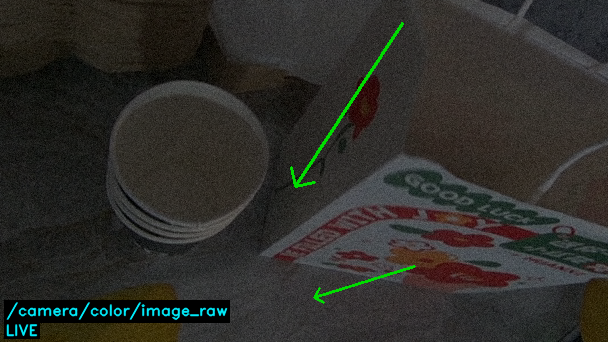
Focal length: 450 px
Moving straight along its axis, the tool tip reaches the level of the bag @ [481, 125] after 10 inches.
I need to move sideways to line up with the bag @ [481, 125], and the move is 3 inches right.
